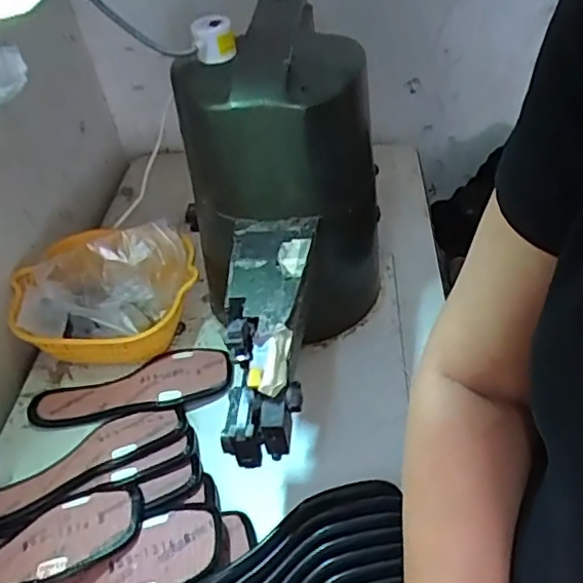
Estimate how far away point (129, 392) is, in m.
0.66
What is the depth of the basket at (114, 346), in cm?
72.2
